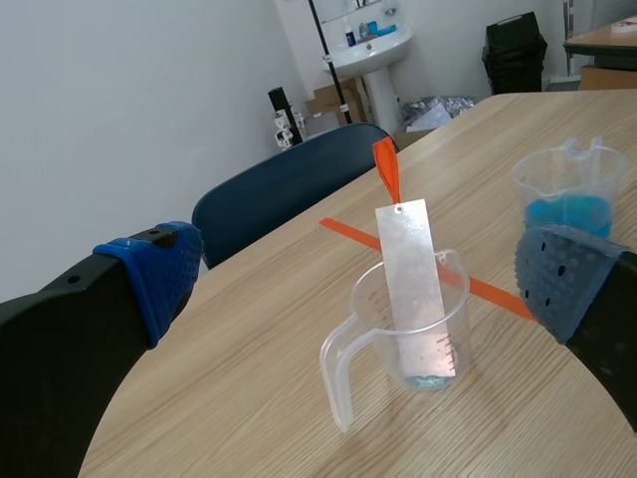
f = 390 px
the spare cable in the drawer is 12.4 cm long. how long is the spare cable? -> the spare cable is 12.4 cm long.
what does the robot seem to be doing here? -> putting a metal strip in a cup
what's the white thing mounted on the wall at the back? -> a sink
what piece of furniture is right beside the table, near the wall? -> a dark blue chair
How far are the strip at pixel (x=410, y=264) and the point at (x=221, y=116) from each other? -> I'd say 159.6 centimeters.
